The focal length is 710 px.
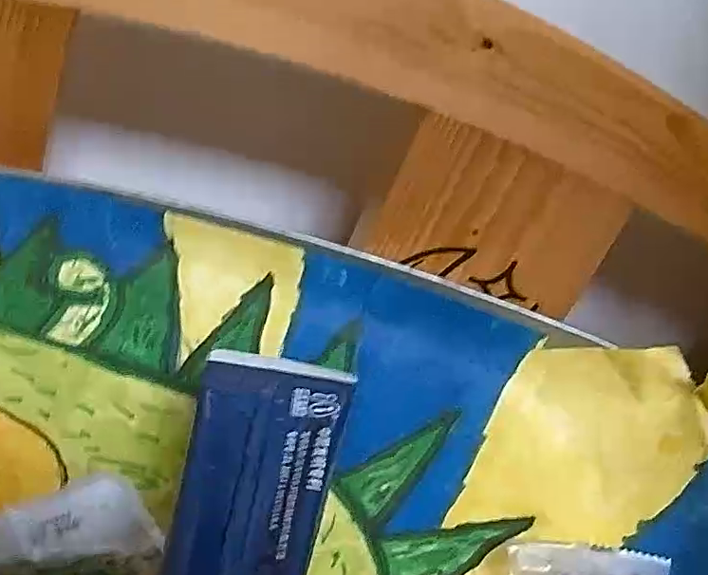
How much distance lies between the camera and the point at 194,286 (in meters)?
0.25

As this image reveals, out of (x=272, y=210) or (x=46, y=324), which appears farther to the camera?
(x=272, y=210)

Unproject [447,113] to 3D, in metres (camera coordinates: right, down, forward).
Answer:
(0.039, -0.072, 0.281)

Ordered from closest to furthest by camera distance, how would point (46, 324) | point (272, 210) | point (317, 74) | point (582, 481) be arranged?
point (46, 324)
point (582, 481)
point (317, 74)
point (272, 210)

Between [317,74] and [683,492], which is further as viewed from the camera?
[317,74]

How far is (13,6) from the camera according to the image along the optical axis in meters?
0.23

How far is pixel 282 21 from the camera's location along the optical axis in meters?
0.25

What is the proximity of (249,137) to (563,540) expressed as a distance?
20.2 centimetres

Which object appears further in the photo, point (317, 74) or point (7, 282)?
point (317, 74)

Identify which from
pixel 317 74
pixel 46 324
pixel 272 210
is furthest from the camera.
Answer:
pixel 272 210

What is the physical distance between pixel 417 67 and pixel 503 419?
139 millimetres

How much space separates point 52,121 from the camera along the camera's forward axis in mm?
262

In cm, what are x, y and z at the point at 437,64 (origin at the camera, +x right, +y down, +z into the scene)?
(3.5, -8.9, 26.9)

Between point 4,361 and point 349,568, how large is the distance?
0.439 feet

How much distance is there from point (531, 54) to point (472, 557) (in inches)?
7.63

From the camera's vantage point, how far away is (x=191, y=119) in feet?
0.93

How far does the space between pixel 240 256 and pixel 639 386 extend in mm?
164

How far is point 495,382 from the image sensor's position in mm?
269

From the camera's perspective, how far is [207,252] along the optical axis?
0.26 meters

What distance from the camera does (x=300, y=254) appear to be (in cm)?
26.1

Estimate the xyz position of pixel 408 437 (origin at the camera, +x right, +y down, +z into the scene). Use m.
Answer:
(0.020, 0.053, 0.246)

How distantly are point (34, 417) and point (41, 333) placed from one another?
0.114 ft

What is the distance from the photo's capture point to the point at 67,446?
0.663 feet
